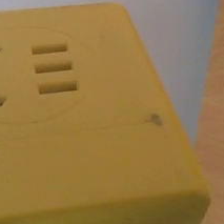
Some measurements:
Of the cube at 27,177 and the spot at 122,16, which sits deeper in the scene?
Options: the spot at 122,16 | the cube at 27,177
the spot at 122,16
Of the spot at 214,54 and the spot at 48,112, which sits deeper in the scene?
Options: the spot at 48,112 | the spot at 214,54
the spot at 214,54
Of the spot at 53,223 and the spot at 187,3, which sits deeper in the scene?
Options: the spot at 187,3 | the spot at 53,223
the spot at 187,3
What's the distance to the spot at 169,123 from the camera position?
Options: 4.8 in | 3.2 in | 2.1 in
3.2 in
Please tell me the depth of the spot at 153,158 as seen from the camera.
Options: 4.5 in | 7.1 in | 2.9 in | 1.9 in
2.9 in
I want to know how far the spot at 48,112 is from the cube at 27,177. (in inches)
0.6 in.
